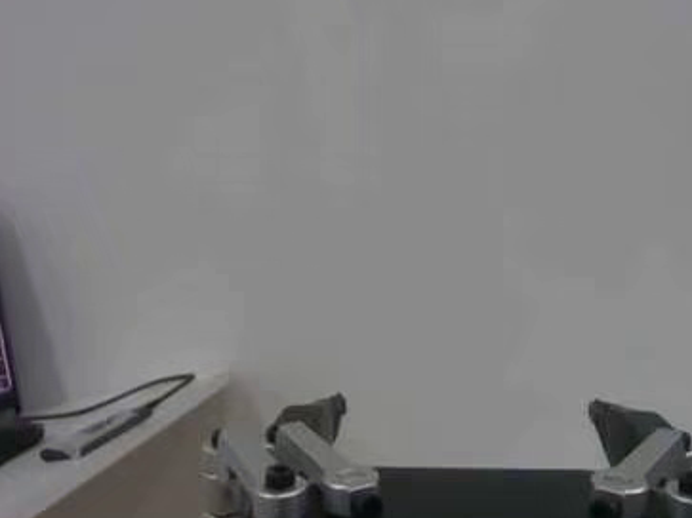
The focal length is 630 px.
Tell me the distance between the camera and pixel column 136, row 492.
Answer:
The image puts pixel column 136, row 492 at a depth of 77.3 centimeters.
Quick one: depth of pixel column 325, row 181?
Answer:
The range from the camera to pixel column 325, row 181 is 68.1 centimeters.
From where the camera is, is pixel column 574, row 242 the more distant one compared to pixel column 185, row 360?
Answer:
no
